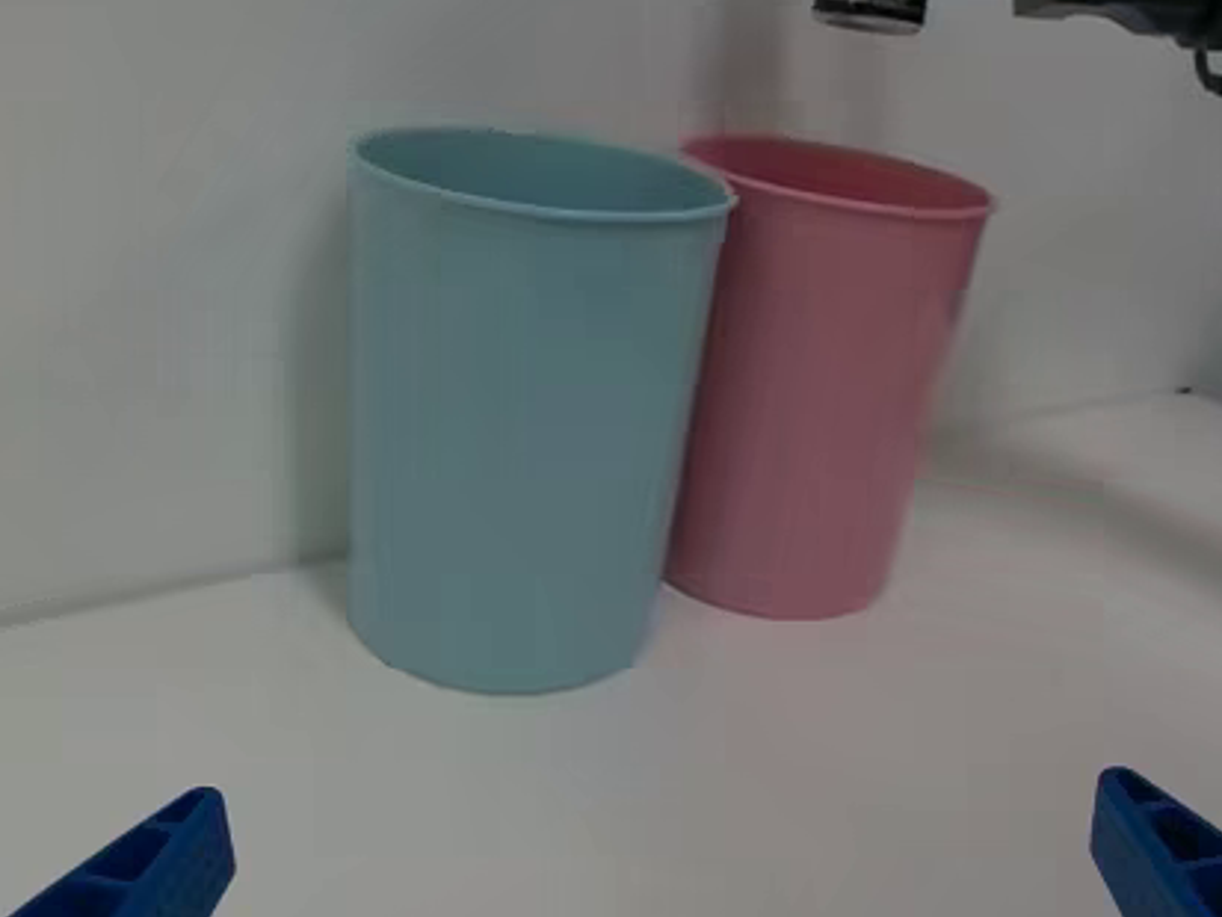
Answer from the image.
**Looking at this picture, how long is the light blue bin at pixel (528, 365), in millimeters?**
It's 258 millimeters long.

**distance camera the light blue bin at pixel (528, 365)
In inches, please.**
17.1 inches, roughly.

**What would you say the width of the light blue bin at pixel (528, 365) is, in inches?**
5.4 inches wide.

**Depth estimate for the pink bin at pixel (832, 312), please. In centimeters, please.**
It's roughly 51.3 centimeters from the lens.

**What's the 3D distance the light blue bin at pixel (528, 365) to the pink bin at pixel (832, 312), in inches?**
Best guess: 5.9 inches.

